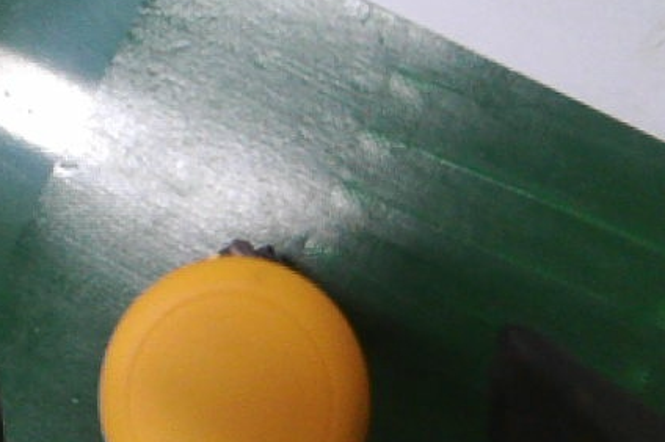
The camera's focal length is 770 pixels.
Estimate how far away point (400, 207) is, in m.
0.180
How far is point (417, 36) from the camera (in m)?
0.183
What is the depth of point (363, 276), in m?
0.179
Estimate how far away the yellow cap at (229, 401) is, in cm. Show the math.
True span ≈ 3.9 cm
Endpoints: (101, 401), (367, 401)
Apparent span = 367 - 101 = 266 px
Distance from the camera = focal length × true span / apparent span = 770 × 3.9 / 266 = 11.3 cm
